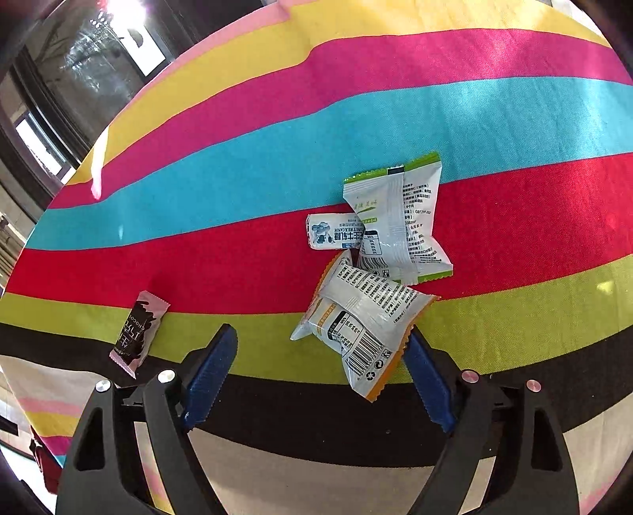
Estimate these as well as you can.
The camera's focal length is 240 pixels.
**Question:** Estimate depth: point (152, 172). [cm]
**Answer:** Roughly 17.8 cm.

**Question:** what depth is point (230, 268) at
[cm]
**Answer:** Maybe 17.0 cm.

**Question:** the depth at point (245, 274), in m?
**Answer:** Roughly 0.166 m.

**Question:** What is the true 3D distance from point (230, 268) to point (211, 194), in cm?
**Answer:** Somewhere around 6.0 cm.

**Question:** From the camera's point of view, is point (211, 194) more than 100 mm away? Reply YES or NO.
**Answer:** YES

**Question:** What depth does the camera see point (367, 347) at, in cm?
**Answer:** 10.0 cm from the camera.

